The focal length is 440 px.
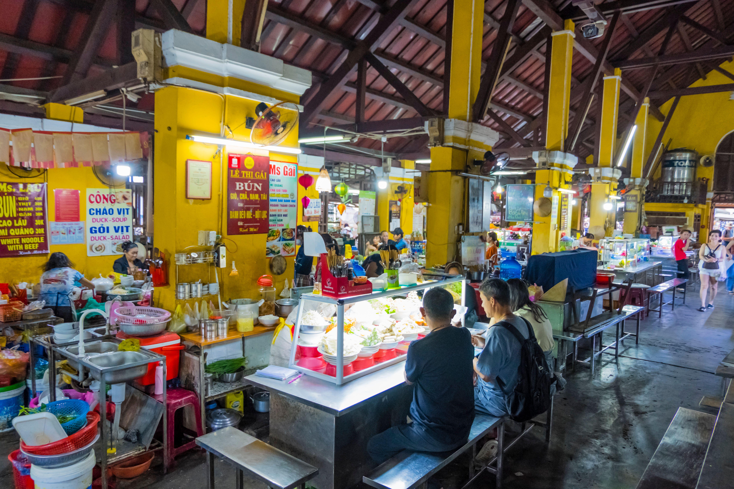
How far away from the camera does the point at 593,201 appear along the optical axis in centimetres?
1459

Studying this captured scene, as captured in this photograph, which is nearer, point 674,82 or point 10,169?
point 10,169

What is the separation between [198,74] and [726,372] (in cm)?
587

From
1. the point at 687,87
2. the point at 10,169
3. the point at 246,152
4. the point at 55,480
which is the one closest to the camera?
the point at 55,480

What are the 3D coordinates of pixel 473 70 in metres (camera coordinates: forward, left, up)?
(7.66, -1.84, 3.03)

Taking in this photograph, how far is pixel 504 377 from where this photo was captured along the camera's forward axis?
11.8 feet

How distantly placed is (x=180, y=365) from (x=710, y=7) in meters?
19.0

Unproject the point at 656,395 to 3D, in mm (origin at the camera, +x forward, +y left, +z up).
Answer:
(5676, -3729, -1943)

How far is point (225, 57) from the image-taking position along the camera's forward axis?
4754 millimetres

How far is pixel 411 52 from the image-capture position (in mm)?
11164

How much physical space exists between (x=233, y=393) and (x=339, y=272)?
223 cm

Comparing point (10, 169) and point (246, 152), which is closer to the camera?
point (246, 152)

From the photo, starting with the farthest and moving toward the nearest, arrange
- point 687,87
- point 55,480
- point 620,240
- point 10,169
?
point 687,87 → point 620,240 → point 10,169 → point 55,480

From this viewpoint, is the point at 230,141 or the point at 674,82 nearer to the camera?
the point at 230,141

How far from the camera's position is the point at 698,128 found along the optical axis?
1961 cm

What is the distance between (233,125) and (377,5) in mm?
5422

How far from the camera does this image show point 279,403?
3.50m

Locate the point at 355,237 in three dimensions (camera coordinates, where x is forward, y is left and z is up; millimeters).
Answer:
(15977, 428, 246)

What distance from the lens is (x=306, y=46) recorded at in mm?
9383

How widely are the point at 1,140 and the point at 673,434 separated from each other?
8.07 meters

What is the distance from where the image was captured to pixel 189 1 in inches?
287

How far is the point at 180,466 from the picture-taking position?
13.1 ft

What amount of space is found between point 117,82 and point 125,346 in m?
3.25
